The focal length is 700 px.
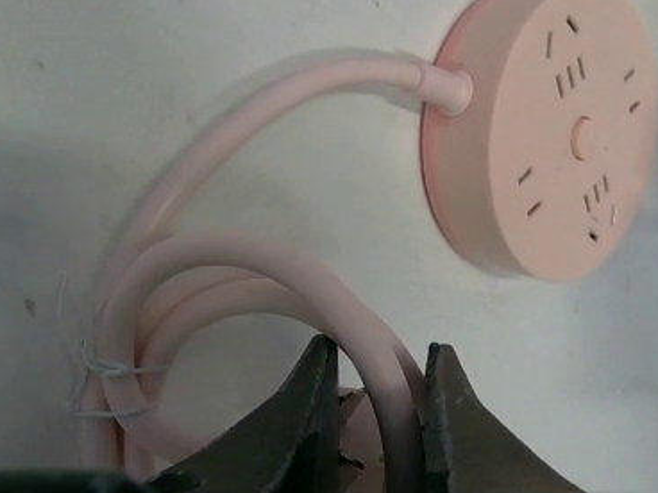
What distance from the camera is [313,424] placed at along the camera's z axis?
9.6cm

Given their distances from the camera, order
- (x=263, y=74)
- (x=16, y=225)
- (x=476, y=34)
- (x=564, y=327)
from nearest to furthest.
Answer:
(x=16, y=225)
(x=263, y=74)
(x=476, y=34)
(x=564, y=327)

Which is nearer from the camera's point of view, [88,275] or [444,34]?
[88,275]

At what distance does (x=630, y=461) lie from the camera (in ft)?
1.201

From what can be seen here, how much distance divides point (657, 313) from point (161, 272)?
28.8 centimetres

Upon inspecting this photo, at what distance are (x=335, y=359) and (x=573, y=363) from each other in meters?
0.210

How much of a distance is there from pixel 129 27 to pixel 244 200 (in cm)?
4.9

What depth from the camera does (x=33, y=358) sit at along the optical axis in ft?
0.532

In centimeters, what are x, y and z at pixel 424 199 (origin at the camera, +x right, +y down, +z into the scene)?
(3.1, -1.5, 22.8)

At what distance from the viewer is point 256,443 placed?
9.0 cm

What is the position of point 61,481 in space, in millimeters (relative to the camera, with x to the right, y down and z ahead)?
(-13, 11, 35)

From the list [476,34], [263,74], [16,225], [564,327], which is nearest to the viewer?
[16,225]

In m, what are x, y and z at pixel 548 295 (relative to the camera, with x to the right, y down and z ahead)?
(0.091, 0.020, 0.282)

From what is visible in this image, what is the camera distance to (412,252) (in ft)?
0.750

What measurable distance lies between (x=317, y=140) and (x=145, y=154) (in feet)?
0.161

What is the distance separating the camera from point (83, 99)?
15.9 cm

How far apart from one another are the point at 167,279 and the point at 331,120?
0.070m

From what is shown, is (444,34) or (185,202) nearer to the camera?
(185,202)

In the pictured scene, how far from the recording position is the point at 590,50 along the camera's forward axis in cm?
22.6

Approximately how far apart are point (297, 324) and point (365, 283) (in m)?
0.027

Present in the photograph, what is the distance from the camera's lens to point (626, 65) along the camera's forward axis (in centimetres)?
23.9

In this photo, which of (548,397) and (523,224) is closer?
(523,224)

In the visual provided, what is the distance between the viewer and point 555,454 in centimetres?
31.1
